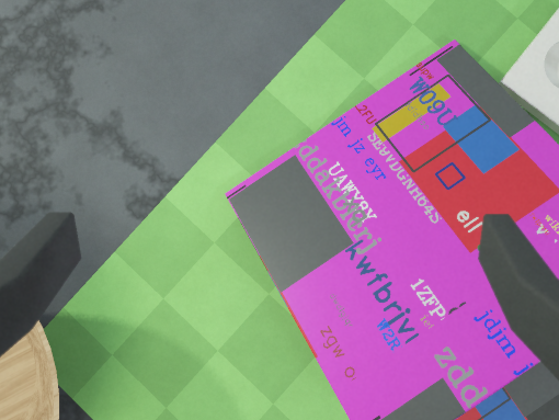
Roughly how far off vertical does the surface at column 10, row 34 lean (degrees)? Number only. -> 90
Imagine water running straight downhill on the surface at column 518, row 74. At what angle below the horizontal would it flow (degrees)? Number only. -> 1
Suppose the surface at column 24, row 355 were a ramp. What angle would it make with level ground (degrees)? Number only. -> 0
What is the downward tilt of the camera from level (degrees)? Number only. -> 84
